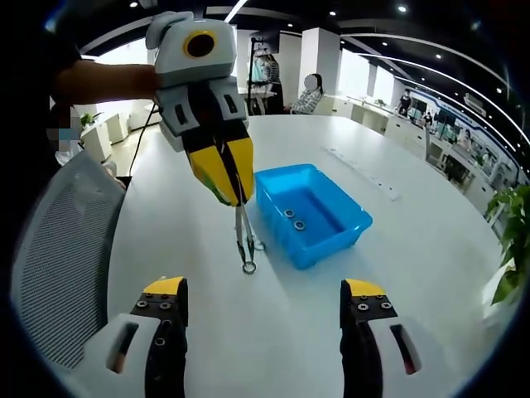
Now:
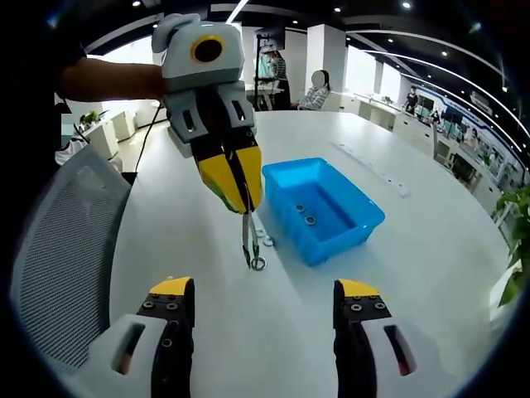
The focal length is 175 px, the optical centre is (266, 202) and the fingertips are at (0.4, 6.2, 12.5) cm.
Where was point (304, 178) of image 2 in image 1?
[294, 184]
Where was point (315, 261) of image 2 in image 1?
[305, 265]
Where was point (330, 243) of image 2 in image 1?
[318, 247]
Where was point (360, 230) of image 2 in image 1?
[348, 233]
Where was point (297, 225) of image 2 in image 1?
[287, 230]
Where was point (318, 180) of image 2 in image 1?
[308, 185]
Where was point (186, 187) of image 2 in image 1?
[179, 193]
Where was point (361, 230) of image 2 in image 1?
[349, 234]
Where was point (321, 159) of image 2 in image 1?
[311, 165]
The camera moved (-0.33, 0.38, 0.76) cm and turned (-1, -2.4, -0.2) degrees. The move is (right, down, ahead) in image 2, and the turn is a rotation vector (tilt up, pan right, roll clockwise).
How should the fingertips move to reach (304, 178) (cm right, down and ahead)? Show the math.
Match in image 1: (294, 184)
Lens distortion: small
Corrected for the turn = (294, 184) rotated by (1, 2.4, 0.2) degrees = (302, 181)
Disparity in y = 181 - 178 = 3 px, too small to triangulate
Depth ≈ 31.6 cm
Right of the camera ≈ 7.1 cm
Down from the camera ≈ -4.4 cm
From the fingertips = (right, down, depth) - fingertips = (7.1, -4.4, 31.6) - (0.4, 6.2, 12.5) = (6.7, -10.6, 19.1) cm
Would closing now pinch that exact spot? no
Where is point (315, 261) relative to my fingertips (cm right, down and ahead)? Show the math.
Match in image 1: (305, 265)
Lens distortion: small
Corrected for the turn = (305, 265) rotated by (1, 2.4, 0.2) degrees = (312, 262)
Disparity in x = 312 - 315 = -3 px, too small to triangulate
Depth ≈ 18.9 cm
Right of the camera ≈ 5.8 cm
Down from the camera ≈ 6.8 cm
From the fingertips = (right, down, depth) - fingertips = (5.8, 6.8, 18.9) - (0.4, 6.2, 12.5) = (5.4, 0.6, 6.4) cm
Would closing now pinch that exact spot? no
